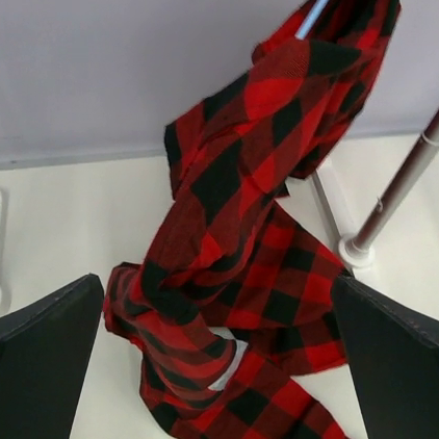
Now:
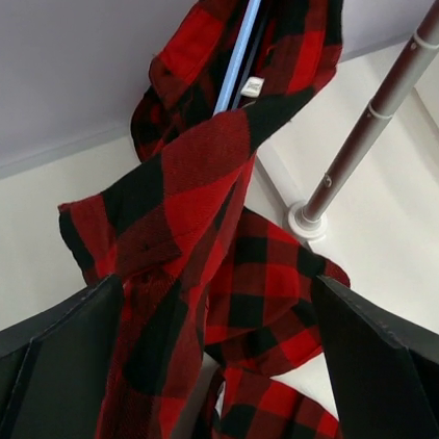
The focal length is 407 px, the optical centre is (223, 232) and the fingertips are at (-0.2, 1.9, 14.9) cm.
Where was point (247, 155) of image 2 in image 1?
[306, 71]
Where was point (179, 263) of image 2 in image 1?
[245, 127]
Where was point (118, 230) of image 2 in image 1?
[207, 119]
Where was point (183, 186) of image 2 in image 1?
[259, 79]
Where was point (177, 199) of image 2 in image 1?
[254, 86]
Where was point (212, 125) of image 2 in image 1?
[284, 42]
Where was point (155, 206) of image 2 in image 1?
[238, 94]
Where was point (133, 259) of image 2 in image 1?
[213, 128]
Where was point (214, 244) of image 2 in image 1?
[269, 158]
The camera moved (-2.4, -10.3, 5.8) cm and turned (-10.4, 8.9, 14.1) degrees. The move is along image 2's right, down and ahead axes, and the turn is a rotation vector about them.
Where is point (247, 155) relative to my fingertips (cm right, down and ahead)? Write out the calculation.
Match in image 1: (306, 71)
Lens distortion: small
With the camera's turn undone = (306, 71) rotated by (10.4, -8.9, -14.1) degrees = (193, -28)
Shift in y = -28 - 155 = -183 px
Pixels from centre = -28 - 232 = -260 px
Depth = (focal length * move down - pixels from centre * move ahead) / shift = (407 * (-10.3) - (-260) * 5.8) / (-183) = (-4192.1 - (-1508)) / (-183) = -2684.1 / (-183) = 14.7 cm
Right of the camera = (x - centre x) * depth / focal length = (247 - 223) * 14.7 / 407 = 0.9 cm
Down from the camera = (y - centre y) * depth / focal length = (155 - 232) * 14.7 / 407 = -2.8 cm
Offset = (right, down, depth) - fingertips = (0.9, -2.8, 14.7) - (-0.2, 1.9, 14.9) = (1.1, -4.7, -0.2) cm
Between the fingers? no
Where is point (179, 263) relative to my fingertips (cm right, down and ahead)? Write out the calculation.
Match in image 1: (245, 127)
Lens distortion: small
With the camera's turn undone = (245, 127) rotated by (10.4, -8.9, -14.1) degrees = (143, 48)
Shift in y = 48 - 263 = -215 px
Pixels from centre = 48 - 232 = -184 px
Depth = (focal length * move down - pixels from centre * move ahead) / shift = (407 * (-10.3) - (-184) * 5.8) / (-215) = (-4192.1 - (-1067.2)) / (-215) = -3124.9 / (-215) = 14.5 cm
Right of the camera = (x - centre x) * depth / focal length = (179 - 223) * 14.5 / 407 = -1.6 cm
Down from the camera = (y - centre y) * depth / focal length = (263 - 232) * 14.5 / 407 = 1.1 cm
Offset = (right, down, depth) - fingertips = (-1.6, 1.1, 14.5) - (-0.2, 1.9, 14.9) = (-1.4, -0.8, -0.4) cm
Between the fingers? yes
